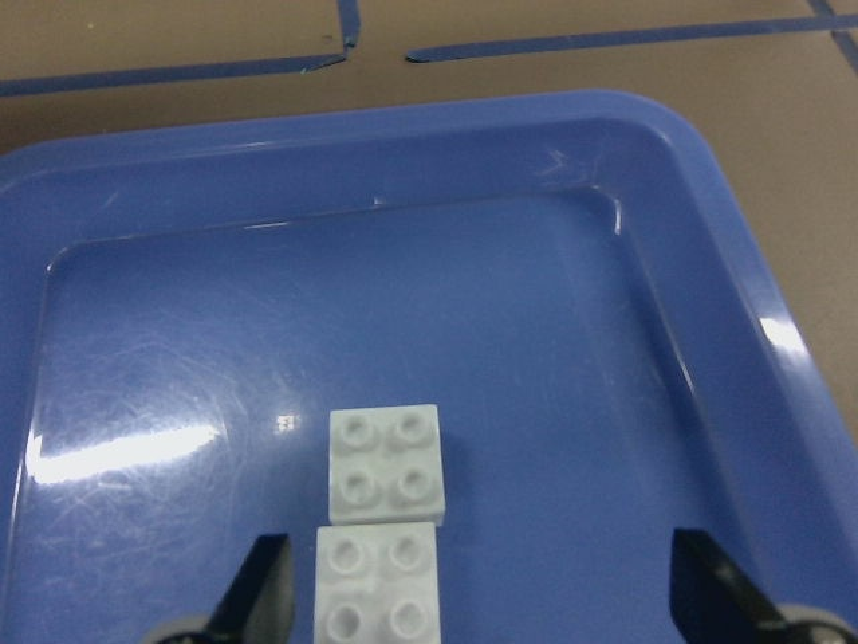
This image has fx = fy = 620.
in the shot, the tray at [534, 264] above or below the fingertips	above
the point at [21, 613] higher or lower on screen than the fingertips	lower
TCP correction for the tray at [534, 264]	2.7 cm right, 7.0 cm up
